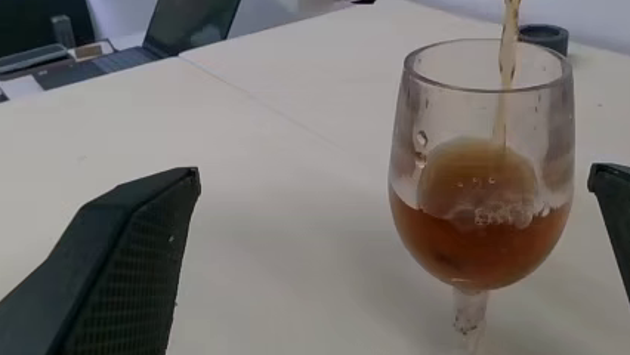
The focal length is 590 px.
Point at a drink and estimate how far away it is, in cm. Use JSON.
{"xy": [481, 230], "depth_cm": 20.9}
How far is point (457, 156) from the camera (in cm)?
20.4
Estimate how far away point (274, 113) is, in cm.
62.0
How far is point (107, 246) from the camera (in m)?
0.070
